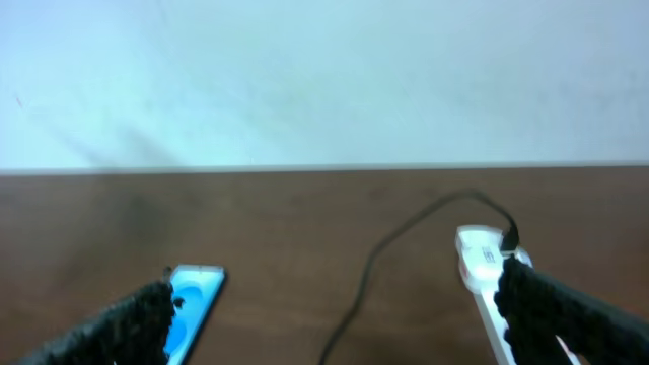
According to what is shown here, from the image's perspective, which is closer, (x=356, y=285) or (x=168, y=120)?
(x=356, y=285)

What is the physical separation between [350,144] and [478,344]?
391 millimetres

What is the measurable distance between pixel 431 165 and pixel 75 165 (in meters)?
0.759

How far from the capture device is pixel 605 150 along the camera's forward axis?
591mm

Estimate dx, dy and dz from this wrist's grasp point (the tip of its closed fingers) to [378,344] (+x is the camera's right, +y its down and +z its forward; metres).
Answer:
(0.060, 0.136, 0.248)

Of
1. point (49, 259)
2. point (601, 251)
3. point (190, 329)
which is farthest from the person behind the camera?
point (49, 259)

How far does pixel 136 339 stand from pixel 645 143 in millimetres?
801

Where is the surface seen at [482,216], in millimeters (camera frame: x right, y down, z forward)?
(248, 55, 506)

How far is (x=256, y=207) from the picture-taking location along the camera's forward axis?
1.839ft

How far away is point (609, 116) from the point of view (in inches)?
22.02

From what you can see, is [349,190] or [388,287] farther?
[349,190]

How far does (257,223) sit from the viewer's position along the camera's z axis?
525mm

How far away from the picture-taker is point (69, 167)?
72.3 cm

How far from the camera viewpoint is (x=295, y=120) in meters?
0.612

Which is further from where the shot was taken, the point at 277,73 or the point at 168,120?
the point at 168,120

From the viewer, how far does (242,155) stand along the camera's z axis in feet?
2.176

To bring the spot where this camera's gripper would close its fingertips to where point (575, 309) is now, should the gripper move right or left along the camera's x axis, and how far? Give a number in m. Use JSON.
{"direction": "right", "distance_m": 0.052}

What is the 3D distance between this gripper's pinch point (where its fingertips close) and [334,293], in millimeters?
324

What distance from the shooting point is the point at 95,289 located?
42.9 centimetres

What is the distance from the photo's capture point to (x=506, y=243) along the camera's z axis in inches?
14.57

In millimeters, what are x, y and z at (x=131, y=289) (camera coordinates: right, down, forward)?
(-248, 141, 425)

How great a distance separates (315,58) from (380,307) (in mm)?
399

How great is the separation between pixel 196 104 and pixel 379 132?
0.346 m

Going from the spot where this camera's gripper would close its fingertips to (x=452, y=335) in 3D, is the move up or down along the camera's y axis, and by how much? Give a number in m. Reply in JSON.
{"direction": "down", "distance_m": 0.128}

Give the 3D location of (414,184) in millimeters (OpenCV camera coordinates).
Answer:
(167, 5, 594)

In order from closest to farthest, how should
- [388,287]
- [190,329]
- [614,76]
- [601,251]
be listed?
[190,329], [388,287], [601,251], [614,76]

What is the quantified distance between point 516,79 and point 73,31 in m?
0.757
